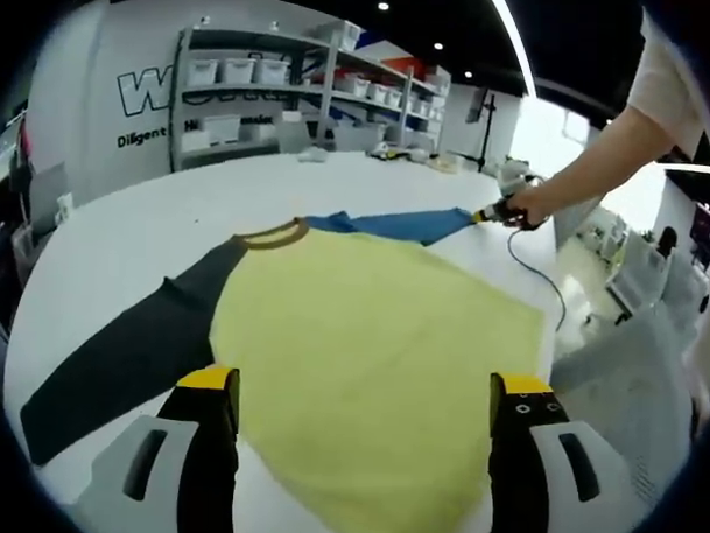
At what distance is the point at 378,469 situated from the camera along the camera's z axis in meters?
0.130

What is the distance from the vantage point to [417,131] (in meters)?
4.315

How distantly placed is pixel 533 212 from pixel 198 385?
0.540 meters

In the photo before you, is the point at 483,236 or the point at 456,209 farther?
the point at 456,209

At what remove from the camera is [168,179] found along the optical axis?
66.1 centimetres

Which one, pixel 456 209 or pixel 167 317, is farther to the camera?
pixel 456 209

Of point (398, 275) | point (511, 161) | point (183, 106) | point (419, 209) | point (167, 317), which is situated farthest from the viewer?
point (183, 106)

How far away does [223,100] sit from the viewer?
1.868 m

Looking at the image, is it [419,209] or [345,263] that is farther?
[419,209]

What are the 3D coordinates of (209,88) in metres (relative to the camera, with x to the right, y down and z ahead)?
(-1.136, -1.372, 1.288)

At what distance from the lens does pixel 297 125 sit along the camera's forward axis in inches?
80.93

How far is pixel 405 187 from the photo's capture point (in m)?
0.775

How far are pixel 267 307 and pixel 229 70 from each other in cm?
218.9

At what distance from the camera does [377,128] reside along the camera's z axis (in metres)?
3.072

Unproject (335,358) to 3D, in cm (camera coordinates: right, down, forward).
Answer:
(-1.8, 8.2, 21.1)

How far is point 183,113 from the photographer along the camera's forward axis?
162.9 cm

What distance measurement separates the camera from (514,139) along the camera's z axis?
4.126 m

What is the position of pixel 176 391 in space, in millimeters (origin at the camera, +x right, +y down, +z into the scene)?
(-73, 51, 72)

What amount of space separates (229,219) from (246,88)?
188.5cm

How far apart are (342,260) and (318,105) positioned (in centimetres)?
314.5

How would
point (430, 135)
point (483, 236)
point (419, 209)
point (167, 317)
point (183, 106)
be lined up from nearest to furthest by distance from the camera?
point (167, 317) < point (483, 236) < point (419, 209) < point (183, 106) < point (430, 135)

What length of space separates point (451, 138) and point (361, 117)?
2720 millimetres

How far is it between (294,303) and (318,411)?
0.125 m
